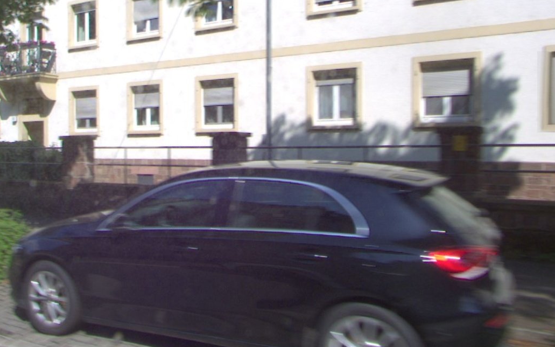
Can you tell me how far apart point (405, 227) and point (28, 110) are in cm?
1940

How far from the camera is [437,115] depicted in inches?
538

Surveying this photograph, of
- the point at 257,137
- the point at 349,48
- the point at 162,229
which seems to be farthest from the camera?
the point at 257,137

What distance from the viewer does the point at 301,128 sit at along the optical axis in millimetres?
14828

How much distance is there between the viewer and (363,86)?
46.3ft

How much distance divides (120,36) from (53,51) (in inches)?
129

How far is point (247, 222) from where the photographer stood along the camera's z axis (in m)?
3.94

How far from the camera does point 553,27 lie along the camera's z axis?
40.9ft

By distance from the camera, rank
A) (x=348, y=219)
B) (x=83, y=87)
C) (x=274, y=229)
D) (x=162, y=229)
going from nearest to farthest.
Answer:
1. (x=348, y=219)
2. (x=162, y=229)
3. (x=274, y=229)
4. (x=83, y=87)

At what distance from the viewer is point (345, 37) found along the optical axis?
14.2m

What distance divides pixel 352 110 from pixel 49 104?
11.3 meters

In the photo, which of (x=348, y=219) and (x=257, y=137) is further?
(x=257, y=137)

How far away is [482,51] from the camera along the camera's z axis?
42.8ft

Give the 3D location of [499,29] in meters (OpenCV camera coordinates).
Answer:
(4.99, -3.18, 12.86)

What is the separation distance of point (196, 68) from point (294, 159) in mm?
4167

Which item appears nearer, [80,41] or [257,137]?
[257,137]

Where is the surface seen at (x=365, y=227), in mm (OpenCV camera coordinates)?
(535, 321, 3450)

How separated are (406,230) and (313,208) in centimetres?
62

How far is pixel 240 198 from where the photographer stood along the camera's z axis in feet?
13.0

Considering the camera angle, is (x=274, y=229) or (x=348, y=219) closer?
(x=348, y=219)

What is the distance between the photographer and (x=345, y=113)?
14.5 metres

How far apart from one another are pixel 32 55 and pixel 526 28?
15247mm

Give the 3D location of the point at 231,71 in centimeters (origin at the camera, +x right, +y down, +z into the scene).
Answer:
(-139, -292, 1561)
